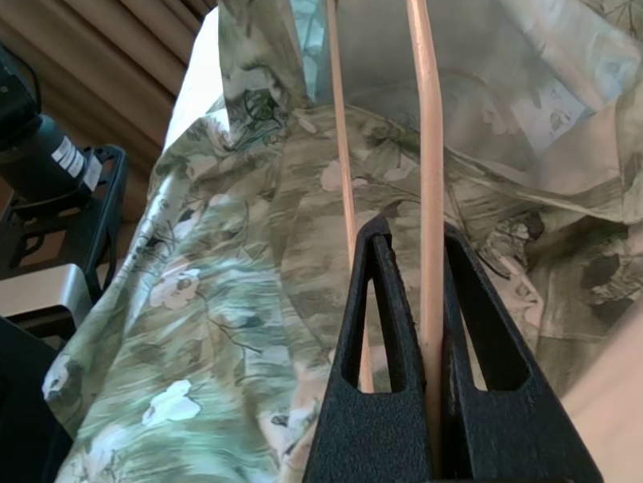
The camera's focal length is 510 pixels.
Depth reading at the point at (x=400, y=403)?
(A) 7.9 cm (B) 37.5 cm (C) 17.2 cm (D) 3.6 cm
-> (A)
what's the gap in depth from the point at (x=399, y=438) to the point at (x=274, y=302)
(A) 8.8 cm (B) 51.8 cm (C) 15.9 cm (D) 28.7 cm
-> (D)
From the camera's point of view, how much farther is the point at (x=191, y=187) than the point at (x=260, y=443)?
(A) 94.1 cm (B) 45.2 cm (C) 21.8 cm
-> (C)
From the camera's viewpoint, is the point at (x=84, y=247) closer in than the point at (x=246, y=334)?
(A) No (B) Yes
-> (A)
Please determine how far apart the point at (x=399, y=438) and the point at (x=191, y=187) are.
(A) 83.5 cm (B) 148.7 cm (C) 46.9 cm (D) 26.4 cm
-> (C)
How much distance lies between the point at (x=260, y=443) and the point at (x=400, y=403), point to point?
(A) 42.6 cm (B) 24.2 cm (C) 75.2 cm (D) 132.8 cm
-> (B)
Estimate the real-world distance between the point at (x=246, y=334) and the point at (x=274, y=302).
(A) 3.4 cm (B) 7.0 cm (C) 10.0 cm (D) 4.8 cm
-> (A)
